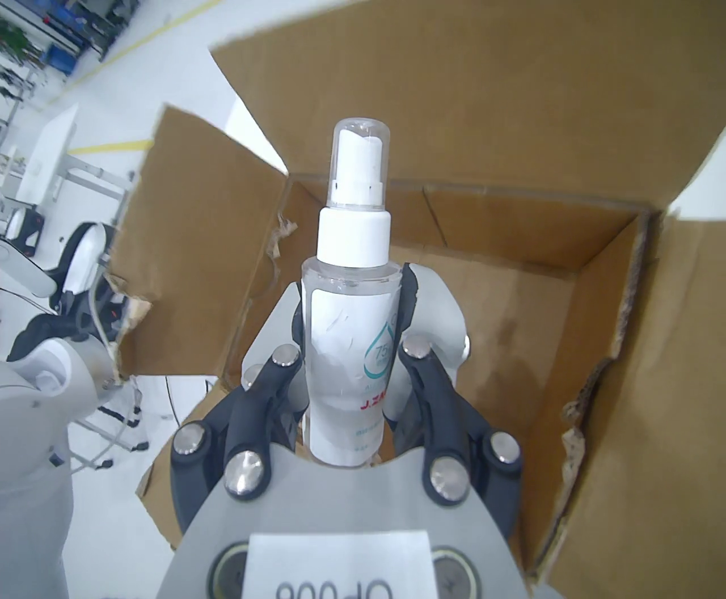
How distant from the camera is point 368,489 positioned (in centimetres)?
5.5

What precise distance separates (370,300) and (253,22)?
103.11 inches

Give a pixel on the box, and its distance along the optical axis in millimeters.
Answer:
(511, 319), 303 millimeters

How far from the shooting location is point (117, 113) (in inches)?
100.54

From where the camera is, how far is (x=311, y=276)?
0.104m

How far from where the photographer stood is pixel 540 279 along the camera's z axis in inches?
11.65

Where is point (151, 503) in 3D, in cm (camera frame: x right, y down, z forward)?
(-17.3, 18.3, 22.0)

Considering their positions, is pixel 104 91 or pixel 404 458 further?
pixel 104 91

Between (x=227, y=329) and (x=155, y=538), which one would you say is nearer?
(x=227, y=329)

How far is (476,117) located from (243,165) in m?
0.206

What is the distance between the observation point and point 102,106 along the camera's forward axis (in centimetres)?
281.3

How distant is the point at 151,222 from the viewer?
216mm

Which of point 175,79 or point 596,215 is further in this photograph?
point 175,79

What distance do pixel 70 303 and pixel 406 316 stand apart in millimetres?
1986

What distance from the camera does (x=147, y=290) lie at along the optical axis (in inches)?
8.79

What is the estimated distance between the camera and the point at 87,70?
3.497 metres

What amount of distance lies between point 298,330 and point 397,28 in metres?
0.157

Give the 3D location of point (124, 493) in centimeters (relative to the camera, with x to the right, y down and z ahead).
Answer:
(-135.5, 120.5, 151.0)
